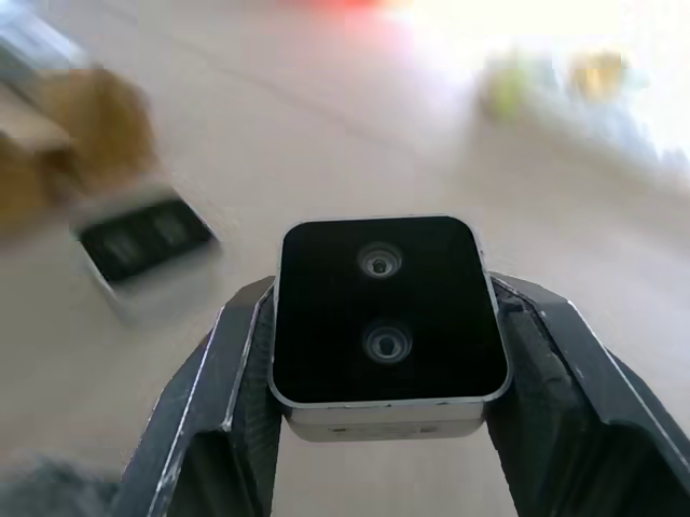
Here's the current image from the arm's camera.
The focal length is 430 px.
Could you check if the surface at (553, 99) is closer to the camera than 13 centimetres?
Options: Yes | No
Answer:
No
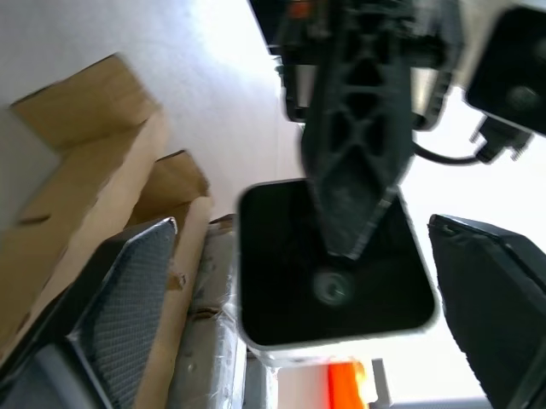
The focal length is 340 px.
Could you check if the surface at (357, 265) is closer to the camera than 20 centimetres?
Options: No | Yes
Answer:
Yes
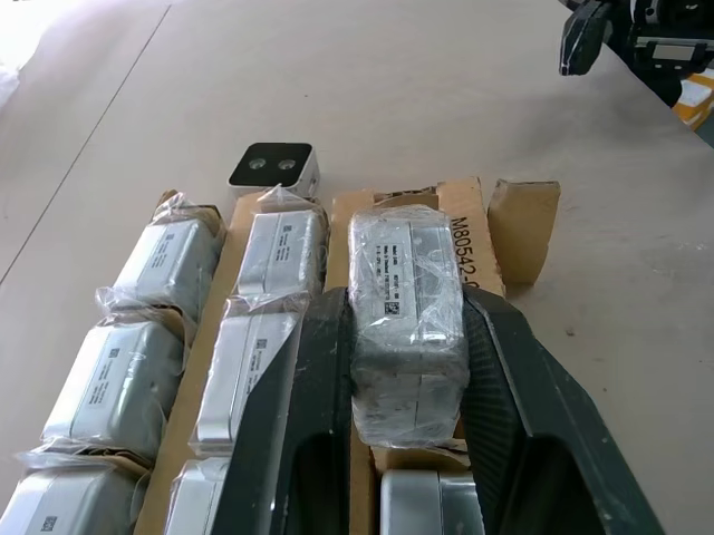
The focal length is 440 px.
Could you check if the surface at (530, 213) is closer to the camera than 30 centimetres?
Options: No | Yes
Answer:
Yes
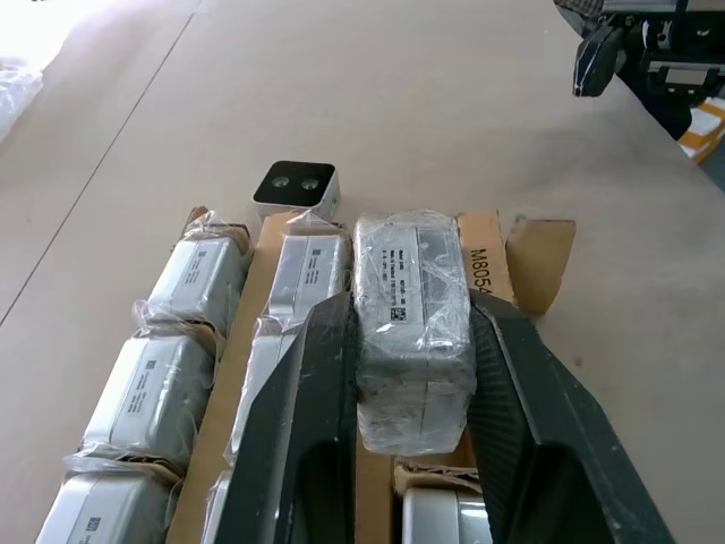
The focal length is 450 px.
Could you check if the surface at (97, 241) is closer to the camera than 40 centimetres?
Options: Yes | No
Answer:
Yes
